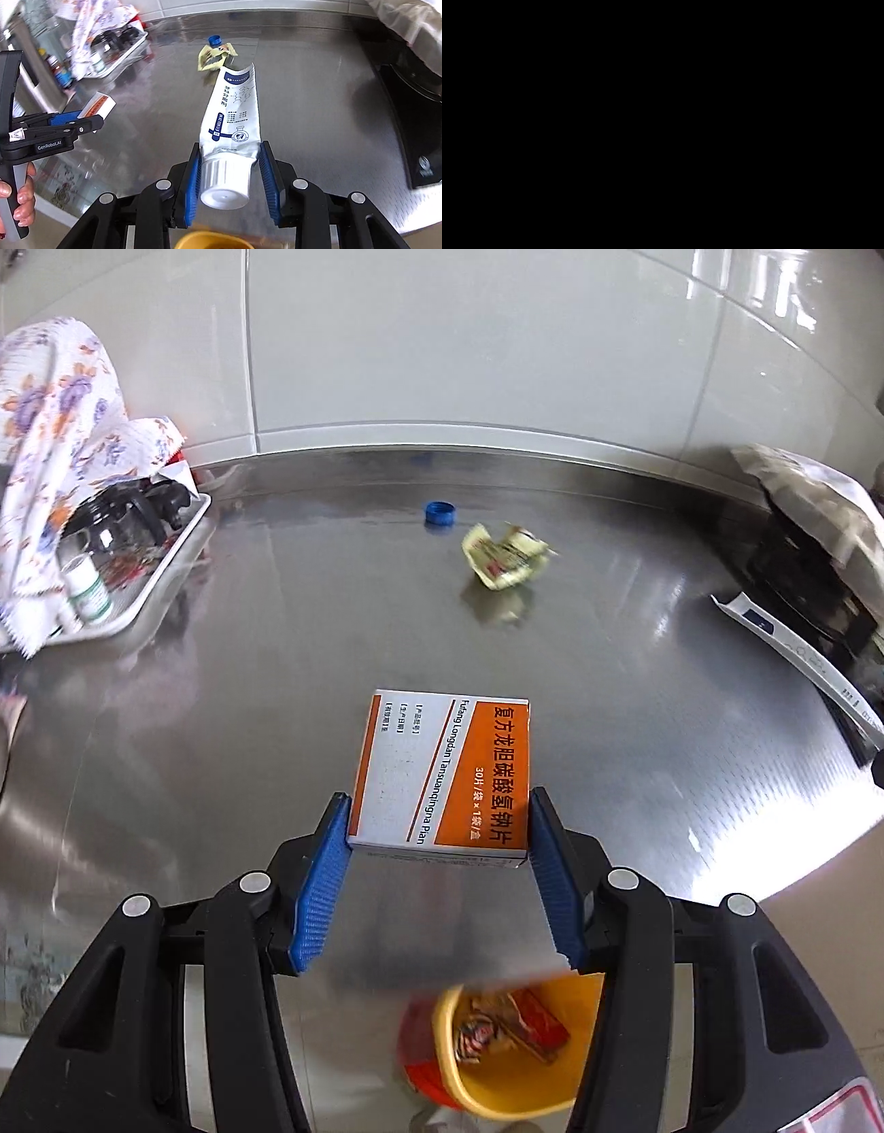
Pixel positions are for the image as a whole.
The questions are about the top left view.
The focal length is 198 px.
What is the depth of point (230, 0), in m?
0.524
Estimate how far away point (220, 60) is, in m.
0.383
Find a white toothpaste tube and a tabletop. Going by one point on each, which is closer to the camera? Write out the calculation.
White toothpaste tube: pixel (234, 111), depth ≈ 14.3 cm
Tabletop: pixel (314, 95), depth ≈ 31.5 cm
Depths: 14.3 < 31.5
Answer: white toothpaste tube
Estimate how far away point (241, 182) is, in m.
0.096
